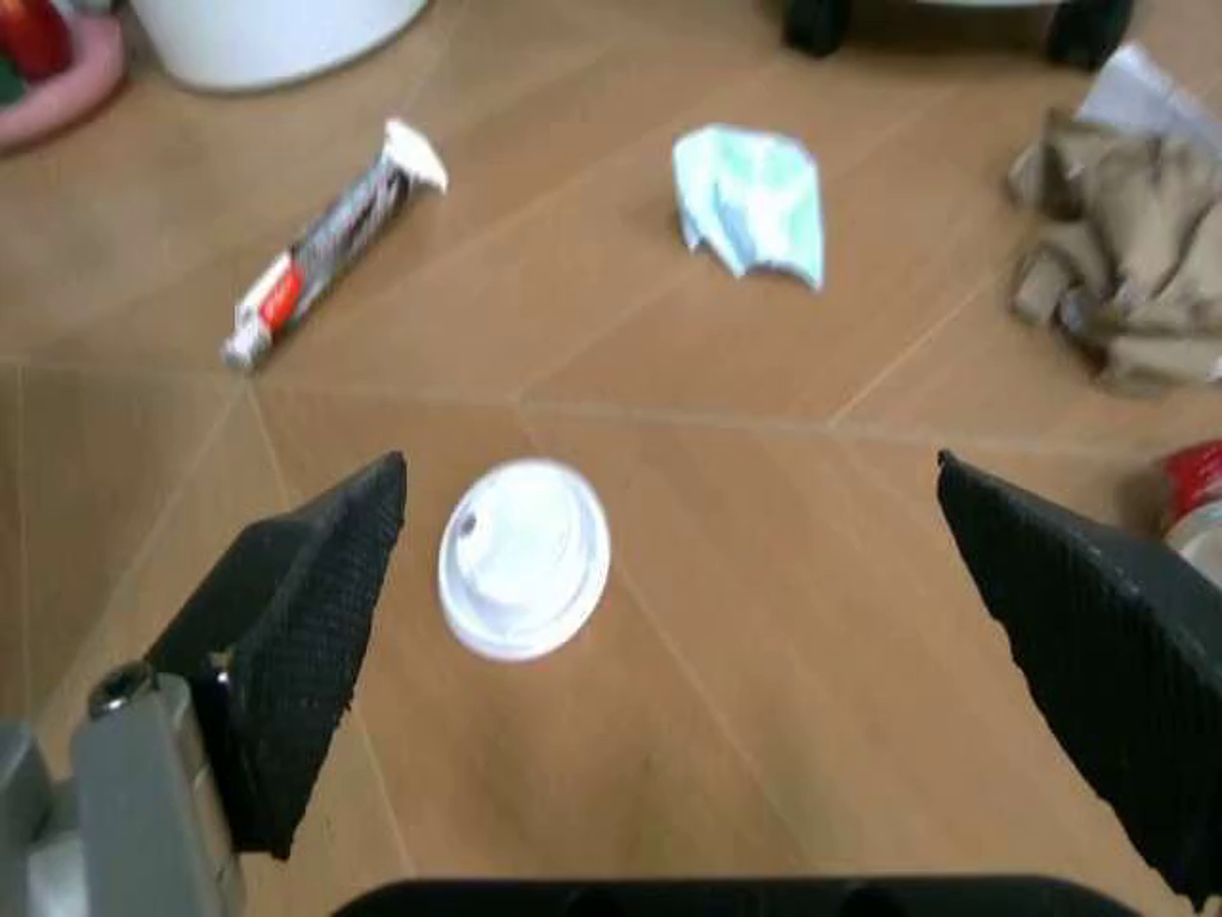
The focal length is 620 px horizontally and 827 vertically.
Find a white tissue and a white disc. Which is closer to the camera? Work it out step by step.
White tissue: at (749, 201), depth ≈ 44.2 cm
White disc: at (526, 553), depth ≈ 33.4 cm
Comparison: 33.4 < 44.2
Answer: white disc
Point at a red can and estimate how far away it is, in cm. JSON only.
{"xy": [1198, 507], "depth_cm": 28.1}
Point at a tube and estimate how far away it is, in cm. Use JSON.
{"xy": [329, 247], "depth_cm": 47.0}
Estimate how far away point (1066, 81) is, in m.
0.537
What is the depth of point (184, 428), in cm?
43.1
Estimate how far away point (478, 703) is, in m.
0.309
